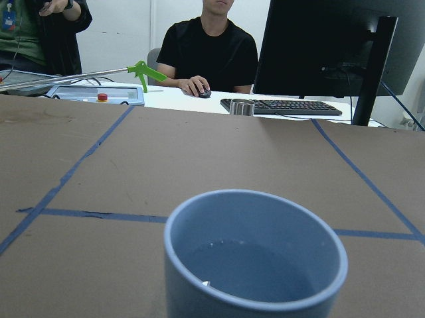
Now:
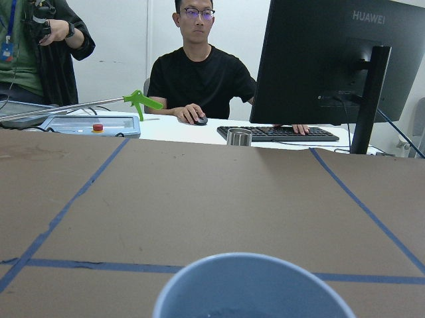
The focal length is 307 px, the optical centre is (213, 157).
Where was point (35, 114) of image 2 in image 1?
[40, 83]
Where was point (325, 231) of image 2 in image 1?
[320, 192]
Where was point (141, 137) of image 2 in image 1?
[145, 106]
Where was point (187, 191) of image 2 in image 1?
[190, 155]
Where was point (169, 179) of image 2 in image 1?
[172, 143]
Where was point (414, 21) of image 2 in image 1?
out of view
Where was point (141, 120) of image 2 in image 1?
[145, 91]
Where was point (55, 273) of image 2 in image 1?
[68, 220]
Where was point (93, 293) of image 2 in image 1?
[104, 237]
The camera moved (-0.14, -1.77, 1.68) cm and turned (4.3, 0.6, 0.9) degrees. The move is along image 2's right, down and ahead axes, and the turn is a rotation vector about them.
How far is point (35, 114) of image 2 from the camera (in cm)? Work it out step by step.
Same point in image 1: (40, 83)
Lens distortion: small
Without the rotation = (40, 83) rotated by (-4.3, -0.6, -0.9) degrees = (37, 109)
Disparity in y = 109 - 114 = -5 px, too small to triangulate
Depth ~ 98.8 cm
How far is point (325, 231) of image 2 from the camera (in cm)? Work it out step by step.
Same point in image 1: (320, 192)
Lens distortion: small
Without the rotation = (320, 192) rotated by (-4.3, -0.6, -0.9) degrees = (318, 214)
Disparity in y = 214 - 231 = -17 px
Pixels from centre = 214 - 157 = 57 px
Depth = (focal length * move down - pixels from centre * move ahead) / disparity = (307 * (-1.77) - 57 * 1.68) / (-17) = (-543.39 - 95.76) / (-17) = -639.15 / (-17) = 37.6 cm
